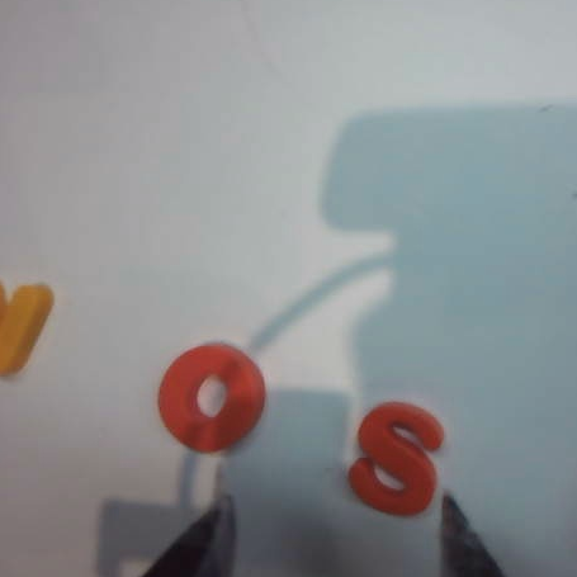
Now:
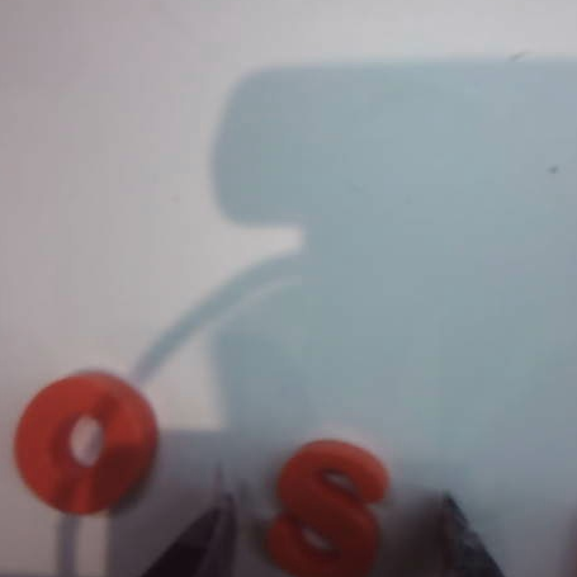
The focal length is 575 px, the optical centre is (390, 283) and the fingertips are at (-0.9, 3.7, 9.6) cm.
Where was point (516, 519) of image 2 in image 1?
[546, 470]
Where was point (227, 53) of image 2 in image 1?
[329, 102]
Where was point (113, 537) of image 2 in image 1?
[225, 472]
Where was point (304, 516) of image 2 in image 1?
[379, 460]
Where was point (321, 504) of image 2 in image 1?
[392, 450]
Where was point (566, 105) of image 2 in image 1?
out of view
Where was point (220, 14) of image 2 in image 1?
[322, 71]
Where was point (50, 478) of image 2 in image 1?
[182, 423]
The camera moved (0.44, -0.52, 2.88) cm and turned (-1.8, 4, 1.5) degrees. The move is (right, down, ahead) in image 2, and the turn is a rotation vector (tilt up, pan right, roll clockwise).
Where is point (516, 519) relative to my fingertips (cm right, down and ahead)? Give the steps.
In image 1: (546, 470)
Lens distortion: small
With the camera's turn undone = (546, 470) rotated by (1.8, -4, -1.5) degrees = (507, 444)
Disparity in y = 444 - 519 = -75 px
Pixels from centre = 444 - 283 = 161 px
Depth = (focal length × move down - pixels from centre × move ahead) / disparity = (575 × (-0.52) - 161 × 2.88) / (-75) = (-299 - 463.68) / (-75) = -762.68 / (-75) = 10.2 cm
Right of the camera = (x - centre x) × depth / focal length = (516 - 390) × 10.2 / 575 = 2.2 cm
Down from the camera = (y - centre y) × depth / focal length = (519 - 283) × 10.2 / 575 = 4.2 cm
Offset = (right, down, depth) - fingertips = (2.2, 4.2, 10.2) - (-0.9, 3.7, 9.6) = (3.1, 0.5, 0.6) cm
Would the fingertips close on that exact spot? maybe
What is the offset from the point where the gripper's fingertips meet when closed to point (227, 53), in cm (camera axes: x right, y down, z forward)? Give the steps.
In image 1: (329, 102)
Lens distortion: small
With the camera's turn undone = (329, 102) rotated by (1.8, -4, -1.5) degrees = (282, 82)
Disparity in x = 282 - 227 = 55 px
Pixels from centre = 282 - 390 = -108 px
Depth = (focal length × move right - pixels from centre × move ahead) / disparity = (575 × 0.44 - (-108) × 2.88) / 55 = (253 - (-311.04)) / 55 = 564.04 / 55 = 10.3 cm
Right of the camera = (x - centre x) × depth / focal length = (227 - 390) × 10.3 / 575 = -2.9 cm
Down from the camera = (y - centre y) × depth / focal length = (53 - 283) × 10.3 / 575 = -4.1 cm
Offset = (right, down, depth) - fingertips = (-2.9, -4.1, 10.3) - (-0.9, 3.7, 9.6) = (-2.0, -7.8, 0.7) cm
Would the fingertips close on that exact spot? no
